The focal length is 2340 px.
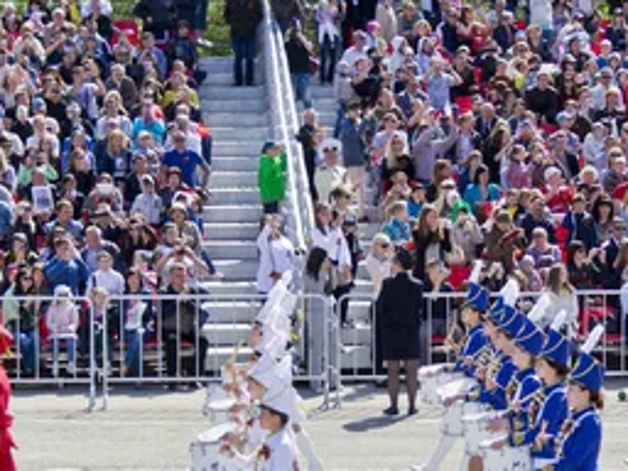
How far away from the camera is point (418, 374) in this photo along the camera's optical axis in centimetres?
2155

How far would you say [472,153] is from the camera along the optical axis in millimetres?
27964

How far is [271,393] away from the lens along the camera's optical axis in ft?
51.5

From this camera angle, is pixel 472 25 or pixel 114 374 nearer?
pixel 114 374

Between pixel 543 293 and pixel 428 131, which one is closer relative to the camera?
pixel 543 293

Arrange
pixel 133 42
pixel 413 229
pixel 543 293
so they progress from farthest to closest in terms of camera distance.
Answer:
pixel 133 42
pixel 413 229
pixel 543 293

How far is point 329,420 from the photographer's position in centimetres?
2282

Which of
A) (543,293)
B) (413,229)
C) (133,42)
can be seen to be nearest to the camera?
(543,293)

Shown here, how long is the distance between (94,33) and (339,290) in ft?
25.6

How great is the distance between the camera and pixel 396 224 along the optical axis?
85.9ft

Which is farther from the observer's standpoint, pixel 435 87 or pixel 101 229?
pixel 435 87

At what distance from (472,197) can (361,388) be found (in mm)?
3655

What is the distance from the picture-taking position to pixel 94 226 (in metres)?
25.0

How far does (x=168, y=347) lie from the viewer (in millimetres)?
24600

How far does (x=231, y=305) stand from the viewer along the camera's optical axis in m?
25.8

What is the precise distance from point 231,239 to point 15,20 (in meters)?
5.60

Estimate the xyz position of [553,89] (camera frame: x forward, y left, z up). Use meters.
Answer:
(30.00, -3.07, 1.87)

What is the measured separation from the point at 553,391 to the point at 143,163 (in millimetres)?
12565

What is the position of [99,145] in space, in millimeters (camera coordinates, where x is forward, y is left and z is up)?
(28034, 2551, 1062)

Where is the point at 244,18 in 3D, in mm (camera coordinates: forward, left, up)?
(32337, 956, 2978)

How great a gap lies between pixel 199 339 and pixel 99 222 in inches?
74.4

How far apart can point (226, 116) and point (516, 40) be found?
13.4ft

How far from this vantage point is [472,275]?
983 inches
